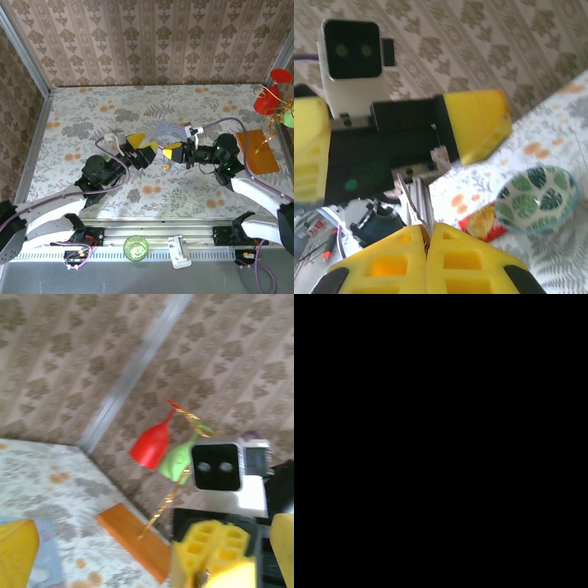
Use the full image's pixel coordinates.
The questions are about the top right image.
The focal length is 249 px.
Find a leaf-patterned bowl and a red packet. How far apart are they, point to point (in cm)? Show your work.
Leaf-patterned bowl: at (535, 197), depth ≈ 40.4 cm
Red packet: at (484, 222), depth ≈ 43.9 cm
Gap in the image plane ≈ 9.1 cm
Depth gap = 43.9 − 40.4 = 3.5 cm
Distance = √(gap in the image plane² + depth gap²) = √(9.1² + 3.5²) = 9.7 cm
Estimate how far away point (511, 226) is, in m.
0.37
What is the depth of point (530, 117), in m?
0.64
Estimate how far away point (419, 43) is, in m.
0.66
